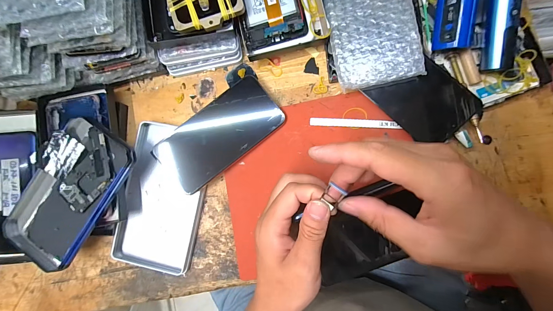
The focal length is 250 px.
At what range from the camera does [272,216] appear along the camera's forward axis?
218mm

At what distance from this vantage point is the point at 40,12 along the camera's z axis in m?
0.214

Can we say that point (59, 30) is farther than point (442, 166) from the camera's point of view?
Yes

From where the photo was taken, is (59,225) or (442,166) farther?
(59,225)

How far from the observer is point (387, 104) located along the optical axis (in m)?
0.292

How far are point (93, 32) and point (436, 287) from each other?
1.851ft

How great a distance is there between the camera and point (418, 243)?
17.2 cm

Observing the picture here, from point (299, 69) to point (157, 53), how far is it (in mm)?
173

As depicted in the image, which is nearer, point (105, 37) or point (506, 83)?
point (105, 37)

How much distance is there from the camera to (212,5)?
0.898 feet

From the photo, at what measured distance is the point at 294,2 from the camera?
288 millimetres

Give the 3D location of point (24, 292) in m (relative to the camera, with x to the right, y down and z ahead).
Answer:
(-0.333, 0.181, 0.336)

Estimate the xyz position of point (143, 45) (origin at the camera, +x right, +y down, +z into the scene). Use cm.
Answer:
(-15.0, -12.4, 28.6)

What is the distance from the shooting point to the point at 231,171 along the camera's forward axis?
12.46 inches

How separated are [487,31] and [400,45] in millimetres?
97

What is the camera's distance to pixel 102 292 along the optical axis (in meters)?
0.330

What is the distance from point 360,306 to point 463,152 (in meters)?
0.230

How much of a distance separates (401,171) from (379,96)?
0.542 feet

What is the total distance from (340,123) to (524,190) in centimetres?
21.8

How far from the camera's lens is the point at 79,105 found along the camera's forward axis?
0.315m

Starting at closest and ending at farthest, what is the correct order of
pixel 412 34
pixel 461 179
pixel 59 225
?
pixel 461 179 → pixel 412 34 → pixel 59 225

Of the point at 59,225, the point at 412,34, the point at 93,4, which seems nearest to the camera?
the point at 93,4

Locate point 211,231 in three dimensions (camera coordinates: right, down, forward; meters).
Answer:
(-0.082, 0.096, 0.322)
